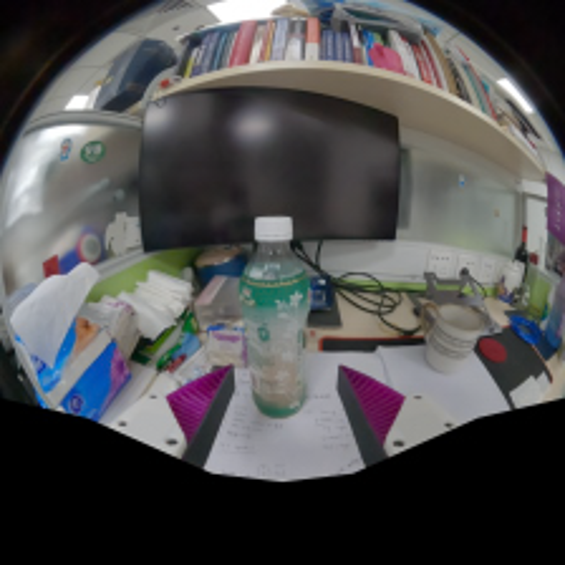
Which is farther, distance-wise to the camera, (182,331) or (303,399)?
(182,331)

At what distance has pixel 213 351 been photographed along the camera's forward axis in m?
0.29

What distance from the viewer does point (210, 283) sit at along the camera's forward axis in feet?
1.44

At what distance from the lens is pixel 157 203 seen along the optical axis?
0.34 m

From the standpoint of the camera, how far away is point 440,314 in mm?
262

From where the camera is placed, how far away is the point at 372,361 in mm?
304

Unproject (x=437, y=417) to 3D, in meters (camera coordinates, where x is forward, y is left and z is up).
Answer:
(0.067, -0.072, -0.064)

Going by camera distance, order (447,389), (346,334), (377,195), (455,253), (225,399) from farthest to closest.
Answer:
1. (455,253)
2. (377,195)
3. (346,334)
4. (447,389)
5. (225,399)

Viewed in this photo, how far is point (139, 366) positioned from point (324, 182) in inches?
17.81

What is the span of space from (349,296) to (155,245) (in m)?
0.45

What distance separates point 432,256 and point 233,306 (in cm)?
53.0

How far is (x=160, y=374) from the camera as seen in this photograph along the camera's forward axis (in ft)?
0.85

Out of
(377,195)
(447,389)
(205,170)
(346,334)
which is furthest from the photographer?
(377,195)

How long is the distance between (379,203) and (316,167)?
0.533 ft

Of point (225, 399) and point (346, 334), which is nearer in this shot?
point (225, 399)

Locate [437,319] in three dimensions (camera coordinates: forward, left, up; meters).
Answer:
(0.266, -0.230, -0.056)

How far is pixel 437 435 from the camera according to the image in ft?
0.18

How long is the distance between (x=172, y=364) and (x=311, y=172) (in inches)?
16.08

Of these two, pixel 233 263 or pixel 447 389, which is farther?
pixel 233 263

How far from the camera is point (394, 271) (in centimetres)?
54.5

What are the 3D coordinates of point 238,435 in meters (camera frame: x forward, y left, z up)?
(0.195, 0.049, -0.168)

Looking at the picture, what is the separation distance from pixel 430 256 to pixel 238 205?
0.51 metres

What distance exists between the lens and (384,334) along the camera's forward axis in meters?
0.38
